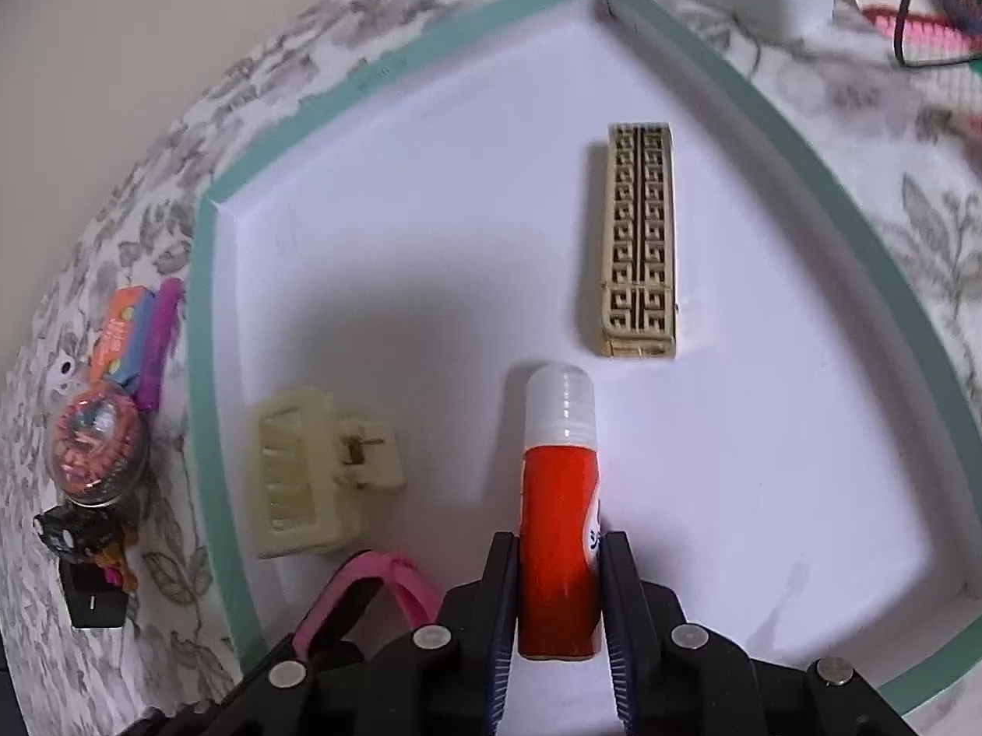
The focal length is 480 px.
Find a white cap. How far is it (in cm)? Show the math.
Pixel: (561, 409)
Edge pixels: (525, 405), (594, 407)
Span in the image = √((594 − 525)² + (407 − 405)²) = 69 px
Physical span ≈ 1.8 cm
Distance from the camera = focal length × physical span / span in the image = 480 × 1.8 / 69 = 12.5 cm
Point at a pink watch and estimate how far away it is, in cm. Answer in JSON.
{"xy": [382, 578], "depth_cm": 12.6}
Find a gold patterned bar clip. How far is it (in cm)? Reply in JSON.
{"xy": [639, 247], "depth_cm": 12.7}
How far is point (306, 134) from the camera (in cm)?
18.1
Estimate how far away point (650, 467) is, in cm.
13.2
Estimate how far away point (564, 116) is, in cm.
16.2
